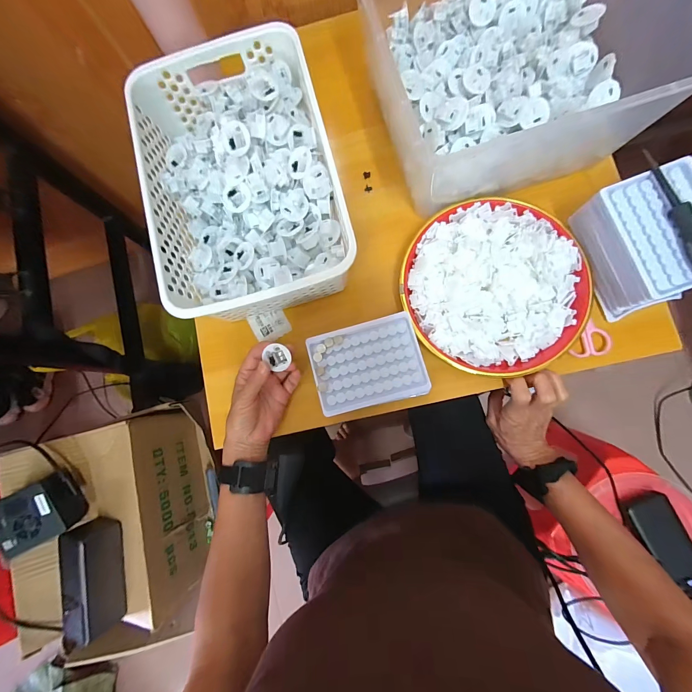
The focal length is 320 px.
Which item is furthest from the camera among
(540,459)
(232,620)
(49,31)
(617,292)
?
(49,31)

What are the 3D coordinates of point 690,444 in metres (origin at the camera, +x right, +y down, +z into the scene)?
(0.880, 0.254, 0.820)

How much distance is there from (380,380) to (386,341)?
4.7 cm

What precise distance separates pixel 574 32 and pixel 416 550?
62.4 cm

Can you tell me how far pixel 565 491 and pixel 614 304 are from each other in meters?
0.230

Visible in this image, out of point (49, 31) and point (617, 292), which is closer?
point (617, 292)

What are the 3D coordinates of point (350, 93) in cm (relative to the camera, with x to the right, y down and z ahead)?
(0.6, -37.0, 47.0)

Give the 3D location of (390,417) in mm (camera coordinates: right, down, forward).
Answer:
(115, 187, 826)

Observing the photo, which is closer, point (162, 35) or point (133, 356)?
point (162, 35)

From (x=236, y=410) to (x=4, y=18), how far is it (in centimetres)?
64.7

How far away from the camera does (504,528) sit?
15.58 inches

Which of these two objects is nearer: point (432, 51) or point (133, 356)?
point (432, 51)

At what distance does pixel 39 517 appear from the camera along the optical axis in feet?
1.252

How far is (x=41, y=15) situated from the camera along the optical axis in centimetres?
45.0

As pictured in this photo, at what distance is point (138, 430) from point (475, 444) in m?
0.469

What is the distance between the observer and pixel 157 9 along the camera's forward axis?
1.237 feet

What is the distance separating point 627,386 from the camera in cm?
84.3

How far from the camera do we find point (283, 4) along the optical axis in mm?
501

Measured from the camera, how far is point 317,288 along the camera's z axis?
0.368 meters

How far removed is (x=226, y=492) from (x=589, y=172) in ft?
1.997

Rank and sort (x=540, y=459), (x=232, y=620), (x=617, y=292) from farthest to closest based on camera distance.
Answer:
(x=540, y=459) → (x=617, y=292) → (x=232, y=620)

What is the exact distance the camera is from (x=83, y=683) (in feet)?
2.454

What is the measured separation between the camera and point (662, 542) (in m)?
0.542
